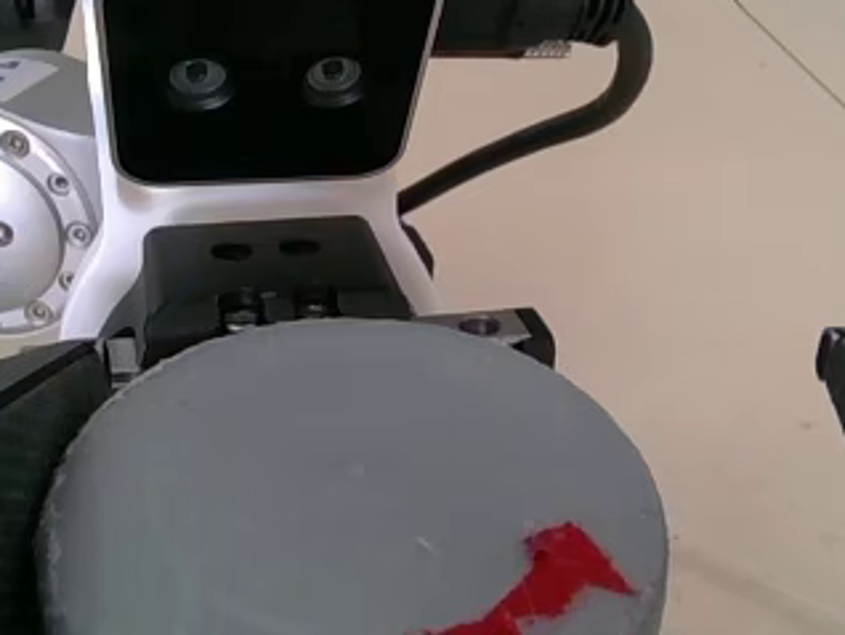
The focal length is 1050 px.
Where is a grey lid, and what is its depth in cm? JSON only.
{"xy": [309, 495], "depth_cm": 7.7}
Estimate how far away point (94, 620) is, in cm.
7.0
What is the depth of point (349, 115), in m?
0.144
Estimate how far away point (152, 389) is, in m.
0.089
